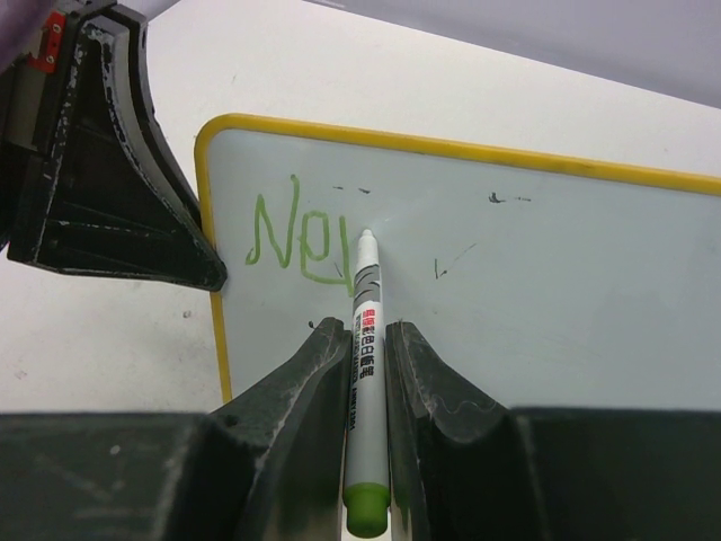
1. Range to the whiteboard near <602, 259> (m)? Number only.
0.195
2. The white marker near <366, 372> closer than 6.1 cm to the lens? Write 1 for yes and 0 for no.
0
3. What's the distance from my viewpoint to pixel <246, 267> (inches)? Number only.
9.5
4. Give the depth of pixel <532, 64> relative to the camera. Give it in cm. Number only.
56.8
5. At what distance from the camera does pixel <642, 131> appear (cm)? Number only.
48.9
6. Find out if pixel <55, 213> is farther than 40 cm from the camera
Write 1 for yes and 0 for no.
0
